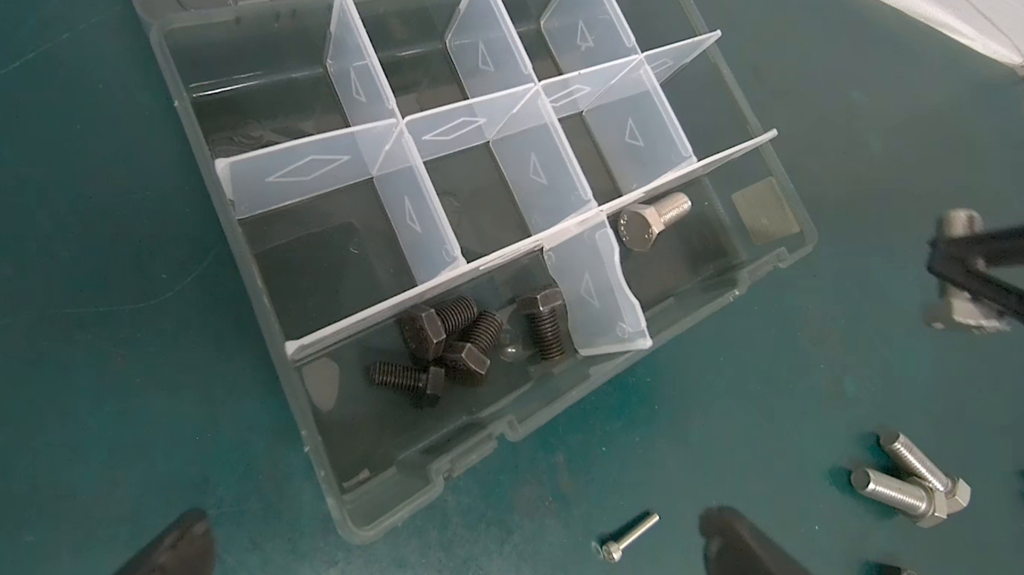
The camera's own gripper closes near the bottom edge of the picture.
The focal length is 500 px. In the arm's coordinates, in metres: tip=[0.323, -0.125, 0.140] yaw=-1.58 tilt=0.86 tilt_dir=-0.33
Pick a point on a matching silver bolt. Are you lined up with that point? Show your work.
Matching silver bolt: at (651, 220)
Where the gripper would land if lowered straight down: (360, 501)
Error right in the image ≈ 0.157 m
Error up in the image ≈ 0.128 m
Image right, in the arm's axes = (cos(yaw), sin(yaw)) = (cos(-1.58), sin(-1.58)) = (-0.009, -1.000)
Image up, in the arm's axes = (-sin(yaw), cos(yaw)) = (1.000, -0.009)
Move = error right × image right + error up × image up = 0.157 × (-0.009, -1.000) + 0.128 × (1.000, -0.009) = (0.127, -0.158) m
Goal = tip + move = (0.323, -0.125) + (0.127, -0.158) = (0.450, -0.283) m
Length of the move = √(0.127² + (-0.158)²) = 0.203 m
Lined up (within 0.02 m)? 0.203 ≥ 0.02, so no
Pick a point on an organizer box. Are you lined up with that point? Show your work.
Organizer box: at (384, 454)
Where the gripper would land if lowered straight down: (360, 501)
Error right in the image ≈ 0.016 m
Error up in the image ≈ 0.014 m
Image right, in the arm's axes = (cos(yaw), sin(yaw)) = (cos(-1.58), sin(-1.58)) = (-0.009, -1.000)
Image up, in the arm's axes = (-sin(yaw), cos(yaw)) = (1.000, -0.009)
Move = error right × image right + error up × image up = 0.016 × (-0.009, -1.000) + 0.014 × (1.000, -0.009) = (0.014, -0.016) m
Goal = tip + move = (0.323, -0.125) + (0.014, -0.016) = (0.337, -0.141) m
Length of the move = √(0.014² + (-0.016)²) = 0.021 m
Lined up (within 0.02 m)? 0.021 ≥ 0.02, so no
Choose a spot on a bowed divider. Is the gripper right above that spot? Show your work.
Bowed divider: at (593, 292)
Where the gripper would land if lowered straight down: (360, 501)
Error right in the image ≈ 0.107 m
Error up in the image ≈ 0.082 m
Image right, in the arm's axes = (cos(yaw), sin(yaw)) = (cos(-1.58), sin(-1.58)) = (-0.009, -1.000)
Image up, in the arm's axes = (-sin(yaw), cos(yaw)) = (1.000, -0.009)
Move = error right × image right + error up × image up = 0.107 × (-0.009, -1.000) + 0.082 × (1.000, -0.009) = (0.081, -0.108) m
Goal = tip + move = (0.323, -0.125) + (0.081, -0.108) = (0.404, -0.233) m
Length of the move = √(0.081² + (-0.108)²) = 0.135 m
Lined up (within 0.02 m)? 0.135 ≥ 0.02, so no
